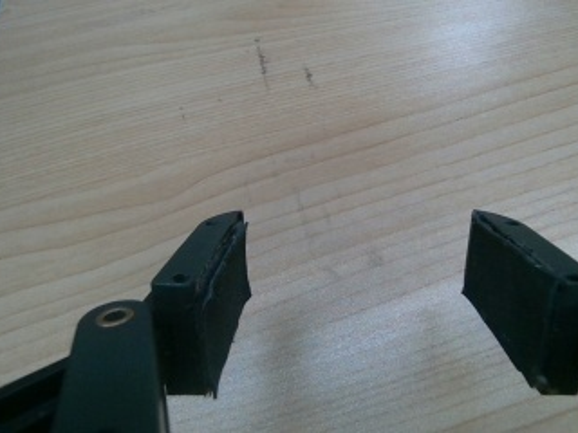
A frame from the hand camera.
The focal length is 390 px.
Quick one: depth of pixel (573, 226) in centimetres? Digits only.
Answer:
13.4
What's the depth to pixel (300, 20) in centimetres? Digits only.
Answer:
21.5
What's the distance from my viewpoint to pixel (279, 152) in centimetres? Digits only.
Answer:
17.1
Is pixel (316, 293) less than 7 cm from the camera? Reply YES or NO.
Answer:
NO
